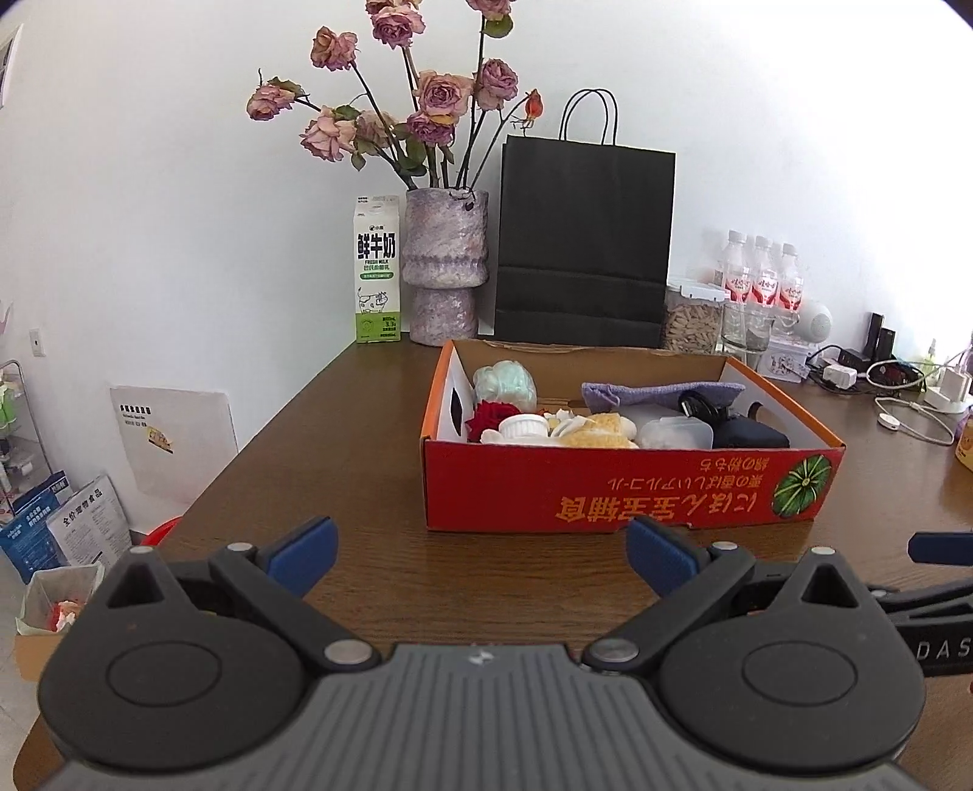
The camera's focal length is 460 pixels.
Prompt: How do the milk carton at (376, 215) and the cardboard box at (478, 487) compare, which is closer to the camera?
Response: The cardboard box

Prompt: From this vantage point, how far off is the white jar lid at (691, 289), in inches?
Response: Around 24 inches

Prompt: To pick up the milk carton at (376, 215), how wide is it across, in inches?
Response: Around 3 inches

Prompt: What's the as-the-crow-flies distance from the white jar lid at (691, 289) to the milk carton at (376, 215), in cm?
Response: Around 49 centimeters

